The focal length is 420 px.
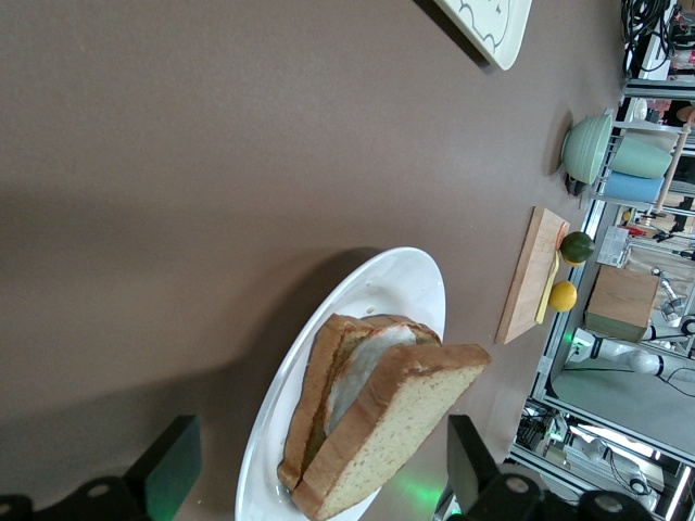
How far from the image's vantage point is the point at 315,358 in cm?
23.4

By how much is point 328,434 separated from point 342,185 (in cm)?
14.0

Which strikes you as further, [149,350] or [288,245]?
[288,245]

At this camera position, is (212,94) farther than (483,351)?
No

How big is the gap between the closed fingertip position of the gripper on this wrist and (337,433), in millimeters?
67

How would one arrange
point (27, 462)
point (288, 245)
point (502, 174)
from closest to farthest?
point (27, 462), point (288, 245), point (502, 174)

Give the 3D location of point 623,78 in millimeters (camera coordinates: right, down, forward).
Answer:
(712, -488, 1088)

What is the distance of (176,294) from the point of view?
0.170m

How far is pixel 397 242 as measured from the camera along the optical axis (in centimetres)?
31.4

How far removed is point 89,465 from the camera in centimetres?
15.9

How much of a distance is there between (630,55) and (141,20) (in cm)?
125.4

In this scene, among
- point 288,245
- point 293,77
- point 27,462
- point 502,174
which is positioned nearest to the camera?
point 27,462

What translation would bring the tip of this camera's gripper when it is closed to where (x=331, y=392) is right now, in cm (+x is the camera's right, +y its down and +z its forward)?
(-0.1, 0.9, 7.3)

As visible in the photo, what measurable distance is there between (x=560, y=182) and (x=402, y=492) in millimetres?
608

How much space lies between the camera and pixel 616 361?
7.389ft

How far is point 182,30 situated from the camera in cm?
14.4

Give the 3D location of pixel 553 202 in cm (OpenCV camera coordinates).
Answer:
(37.0, -11.5, 76.7)

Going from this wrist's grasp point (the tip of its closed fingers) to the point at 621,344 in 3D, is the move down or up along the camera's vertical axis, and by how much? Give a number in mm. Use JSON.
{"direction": "down", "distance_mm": 374}

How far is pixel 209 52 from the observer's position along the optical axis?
0.153 m

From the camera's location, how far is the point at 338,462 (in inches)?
8.90

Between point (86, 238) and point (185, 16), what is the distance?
0.082 meters

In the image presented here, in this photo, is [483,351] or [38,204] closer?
[38,204]

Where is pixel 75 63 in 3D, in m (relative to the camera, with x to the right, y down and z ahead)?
(-0.080, -0.059, 0.121)

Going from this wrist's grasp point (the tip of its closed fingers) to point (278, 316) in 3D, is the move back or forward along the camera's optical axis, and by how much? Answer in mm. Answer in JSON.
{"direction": "forward", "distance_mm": 60}

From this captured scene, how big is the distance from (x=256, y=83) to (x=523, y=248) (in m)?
0.586

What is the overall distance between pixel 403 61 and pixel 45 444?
257 mm

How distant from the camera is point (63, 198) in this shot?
0.128 metres
